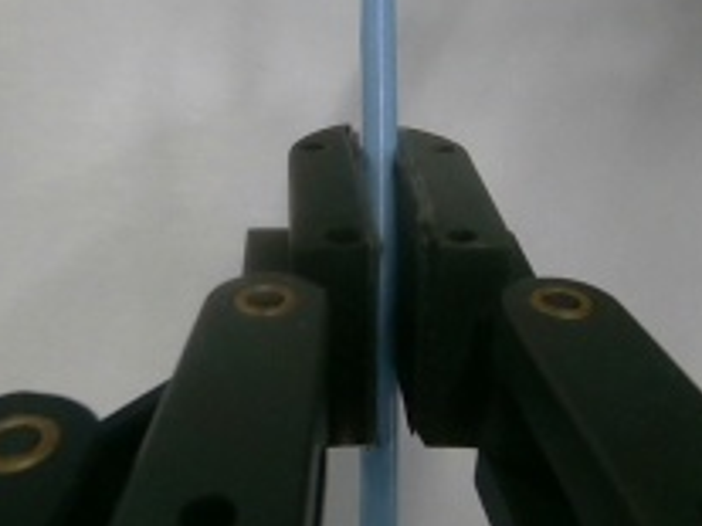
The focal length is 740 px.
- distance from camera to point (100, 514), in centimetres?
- roughly 6.0 cm
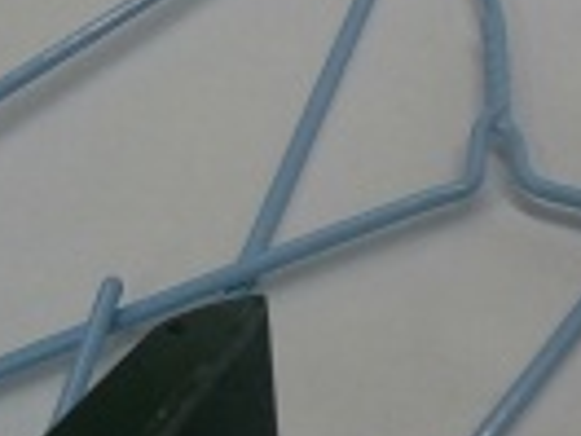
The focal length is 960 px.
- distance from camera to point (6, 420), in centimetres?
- roughly 20.6 cm
